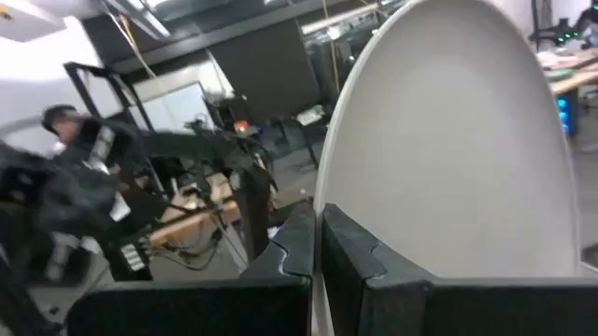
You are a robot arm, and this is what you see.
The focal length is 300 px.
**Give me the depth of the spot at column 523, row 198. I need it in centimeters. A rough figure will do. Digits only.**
18

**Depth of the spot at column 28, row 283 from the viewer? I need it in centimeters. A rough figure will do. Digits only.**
31

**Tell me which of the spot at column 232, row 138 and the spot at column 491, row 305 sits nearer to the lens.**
spot at column 491, row 305

